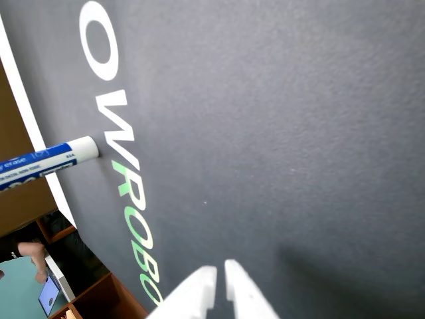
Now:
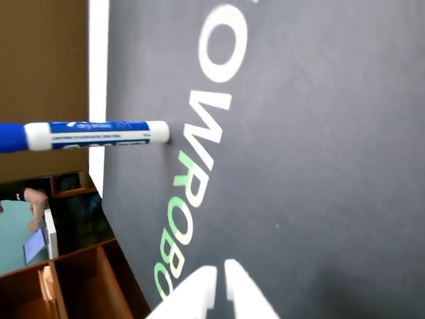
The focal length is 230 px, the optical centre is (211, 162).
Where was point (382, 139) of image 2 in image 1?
[242, 88]
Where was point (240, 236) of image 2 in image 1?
[185, 224]
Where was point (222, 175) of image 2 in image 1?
[151, 172]
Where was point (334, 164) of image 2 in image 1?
[220, 127]
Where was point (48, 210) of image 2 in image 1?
[49, 257]
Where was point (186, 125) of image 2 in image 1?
[105, 133]
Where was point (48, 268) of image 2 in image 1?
[70, 311]
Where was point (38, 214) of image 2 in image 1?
[40, 264]
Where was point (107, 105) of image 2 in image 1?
[44, 137]
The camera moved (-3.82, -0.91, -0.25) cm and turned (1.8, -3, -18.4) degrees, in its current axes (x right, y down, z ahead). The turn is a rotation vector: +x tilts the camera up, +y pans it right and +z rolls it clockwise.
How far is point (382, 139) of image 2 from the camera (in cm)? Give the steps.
In image 1: (242, 88)
Lens distortion: small
Corrected for the turn = (242, 88) rotated by (-1.8, 3, 18.4) degrees = (275, 110)
Parallax in x = 275 - 382 = -107 px
Pixels from centre = 275 - 211 = 64 px
Depth = (focal length * move right - pixels from centre * move ahead) / parallax = (230 * (-3.82) - 64 * (-0.25)) / (-107) = (-878.6 - (-16)) / (-107) = -862.6 / (-107) = 8.1 cm
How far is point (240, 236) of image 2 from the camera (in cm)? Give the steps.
In image 1: (185, 224)
Lens distortion: small
Corrected for the turn = (185, 224) rotated by (-1.8, 3, 18.4) degrees = (177, 222)
Parallax in x = 177 - 240 = -63 px
Pixels from centre = 177 - 211 = -34 px
Depth = (focal length * move right - pixels from centre * move ahead) / parallax = (230 * (-3.82) - (-34) * (-0.25)) / (-63) = (-878.6 - 8.5) / (-63) = -887.1 / (-63) = 14.1 cm
